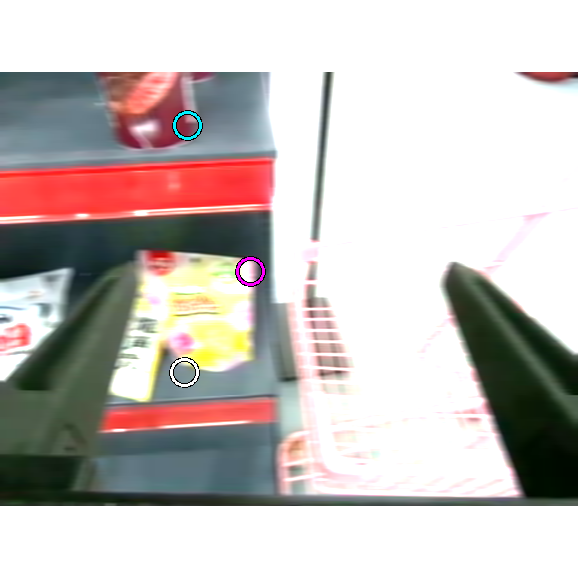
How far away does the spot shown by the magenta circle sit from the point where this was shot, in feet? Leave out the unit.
1.8

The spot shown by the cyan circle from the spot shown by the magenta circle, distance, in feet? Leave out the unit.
0.9

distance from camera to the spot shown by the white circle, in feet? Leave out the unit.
2.1

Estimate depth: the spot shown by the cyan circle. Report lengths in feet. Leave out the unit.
1.0

